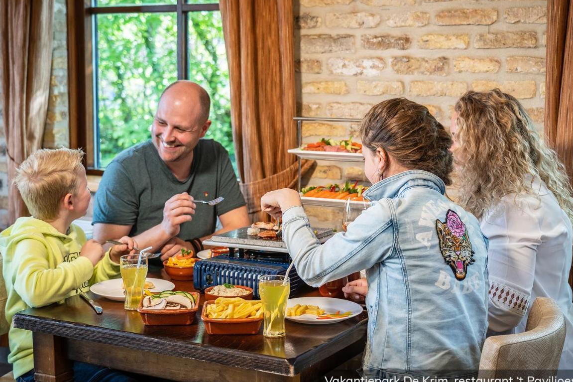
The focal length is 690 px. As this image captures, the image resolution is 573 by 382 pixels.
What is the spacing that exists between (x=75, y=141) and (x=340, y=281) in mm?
2752

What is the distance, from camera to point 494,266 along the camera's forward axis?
2082 mm

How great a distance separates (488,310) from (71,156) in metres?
1.39

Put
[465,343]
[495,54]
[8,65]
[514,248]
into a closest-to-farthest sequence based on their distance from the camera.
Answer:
[465,343] → [514,248] → [495,54] → [8,65]

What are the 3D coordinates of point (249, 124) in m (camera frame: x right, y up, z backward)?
(-0.19, 0.34, -3.58)

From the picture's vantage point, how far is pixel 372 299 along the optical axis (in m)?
1.75

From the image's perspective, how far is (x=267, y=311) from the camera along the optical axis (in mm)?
1723

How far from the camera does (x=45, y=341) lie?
6.31ft

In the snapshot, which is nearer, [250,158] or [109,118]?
[250,158]

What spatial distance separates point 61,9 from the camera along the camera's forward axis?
13.9 feet

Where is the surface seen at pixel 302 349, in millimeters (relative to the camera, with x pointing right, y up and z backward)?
(38, -379, -1645)

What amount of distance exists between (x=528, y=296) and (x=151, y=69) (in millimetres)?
2850

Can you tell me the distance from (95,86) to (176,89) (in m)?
1.57

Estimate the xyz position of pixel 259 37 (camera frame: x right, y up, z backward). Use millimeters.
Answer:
(-140, 796, -3572)

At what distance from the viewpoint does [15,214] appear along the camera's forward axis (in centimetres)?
420

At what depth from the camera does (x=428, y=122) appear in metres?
1.80

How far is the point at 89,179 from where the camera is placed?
426 centimetres

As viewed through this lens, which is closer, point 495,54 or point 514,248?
point 514,248

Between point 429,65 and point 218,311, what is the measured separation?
202cm

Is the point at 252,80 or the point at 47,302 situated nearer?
the point at 47,302

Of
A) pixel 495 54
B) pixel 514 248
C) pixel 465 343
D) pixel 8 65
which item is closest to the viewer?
pixel 465 343

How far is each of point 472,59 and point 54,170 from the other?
2.02 m

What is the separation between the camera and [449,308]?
1698mm
